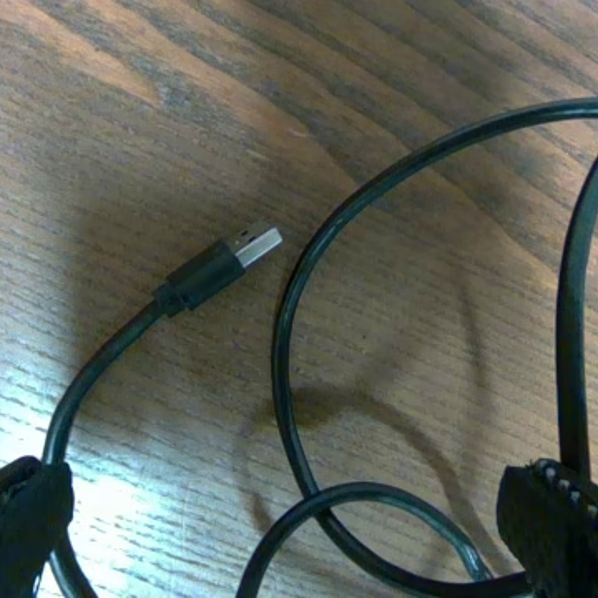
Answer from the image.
my fingertips and the small USB plug seen at 228,258: how far apart? Round it.
3 inches
